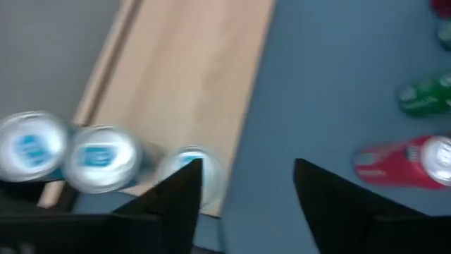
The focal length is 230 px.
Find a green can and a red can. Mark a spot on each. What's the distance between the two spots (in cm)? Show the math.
Green can: pixel (423, 96), depth ≈ 35.2 cm
Red can: pixel (411, 163), depth ≈ 26.7 cm
Offset across the image ≈ 12.8 cm
Depth offset = 35.2 - 26.7 = 8.5 cm
Straight-line distance = sqrt(offset across the image^2 + depth offset^2) = sqrt(12.8^2 + 8.5^2) = 15.4 cm
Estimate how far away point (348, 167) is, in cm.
37.3
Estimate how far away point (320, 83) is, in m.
0.40
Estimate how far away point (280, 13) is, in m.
0.41
